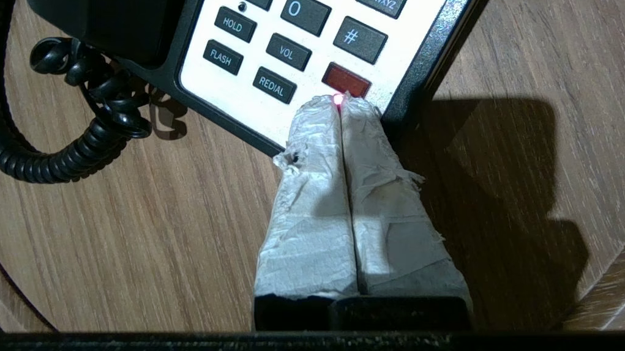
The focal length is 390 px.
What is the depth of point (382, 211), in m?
0.083
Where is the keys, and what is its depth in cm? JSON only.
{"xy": [308, 3], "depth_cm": 12.7}
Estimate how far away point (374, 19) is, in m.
0.122
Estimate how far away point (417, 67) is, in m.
0.120
